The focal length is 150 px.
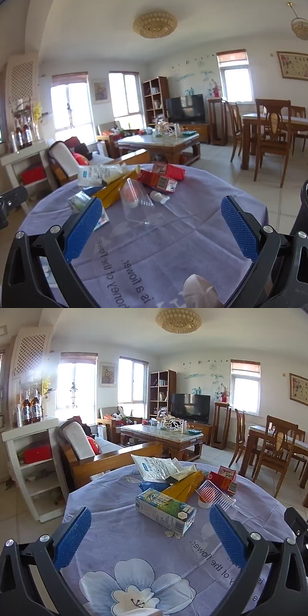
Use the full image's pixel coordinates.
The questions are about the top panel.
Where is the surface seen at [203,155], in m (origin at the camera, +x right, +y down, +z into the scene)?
(0.925, 0.030, 2.681)

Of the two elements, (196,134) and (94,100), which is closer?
(196,134)

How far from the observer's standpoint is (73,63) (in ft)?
9.396

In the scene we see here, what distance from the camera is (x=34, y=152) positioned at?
887 millimetres

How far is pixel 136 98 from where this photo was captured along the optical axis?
15.048 feet

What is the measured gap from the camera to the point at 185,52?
3467 millimetres

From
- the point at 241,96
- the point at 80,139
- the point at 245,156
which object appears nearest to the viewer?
the point at 245,156

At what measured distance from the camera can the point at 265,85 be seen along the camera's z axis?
7.726 ft

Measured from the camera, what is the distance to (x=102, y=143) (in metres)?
3.312

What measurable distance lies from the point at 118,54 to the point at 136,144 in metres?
2.785

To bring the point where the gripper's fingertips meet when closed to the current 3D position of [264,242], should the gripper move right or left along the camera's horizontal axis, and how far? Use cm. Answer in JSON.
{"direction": "right", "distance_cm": 5.1}

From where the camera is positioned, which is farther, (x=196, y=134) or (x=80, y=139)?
(x=80, y=139)

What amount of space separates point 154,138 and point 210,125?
1.540 m

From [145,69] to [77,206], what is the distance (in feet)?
17.471

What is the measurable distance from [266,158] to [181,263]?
270.3 centimetres

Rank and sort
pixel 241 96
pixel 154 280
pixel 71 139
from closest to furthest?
pixel 154 280
pixel 71 139
pixel 241 96

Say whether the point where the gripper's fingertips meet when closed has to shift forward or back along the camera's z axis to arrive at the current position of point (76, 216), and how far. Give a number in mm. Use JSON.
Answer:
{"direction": "back", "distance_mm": 50}

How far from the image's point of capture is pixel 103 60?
11.291 feet

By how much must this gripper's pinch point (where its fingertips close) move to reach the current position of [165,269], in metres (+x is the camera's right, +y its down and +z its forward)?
(0.008, 0.112, 0.023)

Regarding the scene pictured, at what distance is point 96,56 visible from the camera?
311.0 cm

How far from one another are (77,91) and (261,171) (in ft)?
13.914

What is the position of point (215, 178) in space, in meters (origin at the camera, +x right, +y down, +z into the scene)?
(0.159, 0.064, 0.358)

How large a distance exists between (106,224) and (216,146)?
319.7 centimetres

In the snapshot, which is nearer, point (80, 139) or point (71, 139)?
point (71, 139)

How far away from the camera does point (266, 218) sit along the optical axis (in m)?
0.207

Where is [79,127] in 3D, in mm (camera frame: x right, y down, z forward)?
(-1896, -679, 3387)

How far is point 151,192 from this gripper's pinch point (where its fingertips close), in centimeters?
20.2
